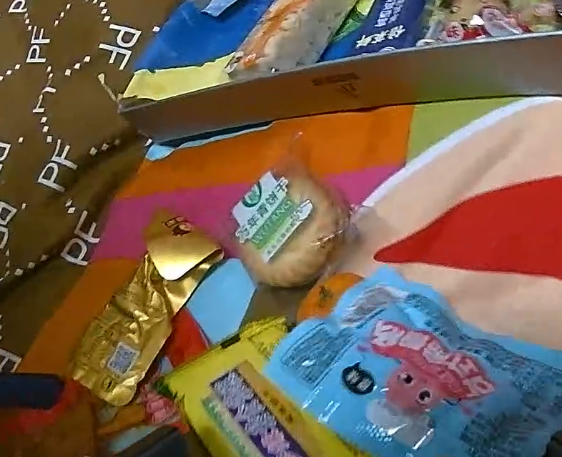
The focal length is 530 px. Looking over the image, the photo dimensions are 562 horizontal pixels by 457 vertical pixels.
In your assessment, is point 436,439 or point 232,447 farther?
point 232,447

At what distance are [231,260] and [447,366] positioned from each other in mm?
136

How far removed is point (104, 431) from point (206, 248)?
97mm

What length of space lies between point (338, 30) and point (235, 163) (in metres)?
0.100

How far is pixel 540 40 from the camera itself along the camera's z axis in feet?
0.551

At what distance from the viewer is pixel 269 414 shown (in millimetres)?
157

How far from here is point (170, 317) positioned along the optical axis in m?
0.245

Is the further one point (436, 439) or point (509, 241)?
point (509, 241)

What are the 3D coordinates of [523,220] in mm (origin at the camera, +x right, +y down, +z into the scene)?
(88, -5, 181)

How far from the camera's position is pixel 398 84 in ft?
0.722

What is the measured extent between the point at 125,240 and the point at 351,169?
145mm

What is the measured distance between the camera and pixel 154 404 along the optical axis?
213 mm

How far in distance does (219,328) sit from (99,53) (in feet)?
0.775

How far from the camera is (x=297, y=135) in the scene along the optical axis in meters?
0.260

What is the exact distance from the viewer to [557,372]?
5.02 inches

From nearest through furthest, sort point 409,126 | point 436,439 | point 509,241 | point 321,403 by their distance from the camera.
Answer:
point 436,439
point 321,403
point 509,241
point 409,126

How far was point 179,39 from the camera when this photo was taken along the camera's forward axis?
1.185ft

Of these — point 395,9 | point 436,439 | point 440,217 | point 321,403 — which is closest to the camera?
point 436,439

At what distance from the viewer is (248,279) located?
0.802 feet

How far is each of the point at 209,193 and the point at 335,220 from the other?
0.286ft

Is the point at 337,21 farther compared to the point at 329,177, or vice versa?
the point at 337,21

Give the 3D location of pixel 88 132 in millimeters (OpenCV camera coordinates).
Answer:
(-133, -68, 346)

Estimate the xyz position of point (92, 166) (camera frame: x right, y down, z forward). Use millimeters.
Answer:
(-130, -45, 348)
